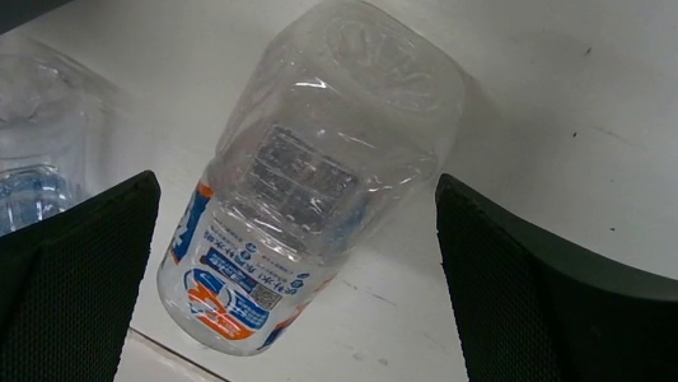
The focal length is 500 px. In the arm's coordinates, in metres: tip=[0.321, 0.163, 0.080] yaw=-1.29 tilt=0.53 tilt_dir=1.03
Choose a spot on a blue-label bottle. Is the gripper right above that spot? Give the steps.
Blue-label bottle: at (5, 147)
Going straight down, the gripper lands at: (322, 149)
Gap right in the picture ≈ -0.213 m
Gap up in the picture ≈ -0.067 m
Picture right, in the arm's axes = (cos(yaw), sin(yaw)) = (cos(-1.29), sin(-1.29)) = (0.277, -0.961)
Picture up, in the arm's axes = (-sin(yaw), cos(yaw)) = (0.961, 0.277)
Move = gap right * picture right + gap up * picture up = -0.213 * (0.277, -0.961) + (-0.067) * (0.961, 0.277) = (-0.123, 0.186) m
Goal = tip + move = (0.321, 0.163) + (-0.123, 0.186) = (0.198, 0.349) m
Distance to move = sqrt((-0.123)^2 + 0.186^2) = 0.223 m
Lined up (within 0.02 m)? 0.223 >= 0.02, so no
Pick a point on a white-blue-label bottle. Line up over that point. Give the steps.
White-blue-label bottle: at (304, 186)
Going straight down, the gripper lands at: (322, 149)
Gap right in the picture ≈ -0.005 m
Gap up in the picture ≈ -0.013 m
Picture right, in the arm's axes = (cos(yaw), sin(yaw)) = (cos(-1.29), sin(-1.29)) = (0.277, -0.961)
Picture up, in the arm's axes = (-sin(yaw), cos(yaw)) = (0.961, 0.277)
Move = gap right * picture right + gap up * picture up = -0.005 * (0.277, -0.961) + (-0.013) * (0.961, 0.277) = (-0.014, 0.001) m
Goal = tip + move = (0.321, 0.163) + (-0.014, 0.001) = (0.307, 0.164) m
Distance to move = sqrt((-0.014)^2 + 0.001^2) = 0.014 m
Lined up before the move (within 0.02 m)? 0.014 < 0.02, so yes
